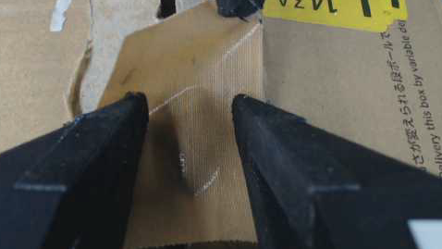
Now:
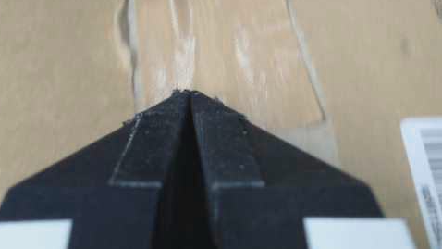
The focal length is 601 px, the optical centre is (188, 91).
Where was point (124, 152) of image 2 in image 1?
on the gripper
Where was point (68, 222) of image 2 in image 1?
on the gripper
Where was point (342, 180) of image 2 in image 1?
on the gripper
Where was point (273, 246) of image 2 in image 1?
on the gripper
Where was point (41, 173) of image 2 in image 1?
on the gripper
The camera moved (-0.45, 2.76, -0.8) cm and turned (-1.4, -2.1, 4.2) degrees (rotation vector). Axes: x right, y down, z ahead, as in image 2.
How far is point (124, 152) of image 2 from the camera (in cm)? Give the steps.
In image 1: it moves with the camera, so can't triangulate
Depth by eye ≈ 11.5 cm
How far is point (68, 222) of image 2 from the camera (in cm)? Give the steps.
In image 1: it moves with the camera, so can't triangulate
Depth by eye ≈ 8.6 cm
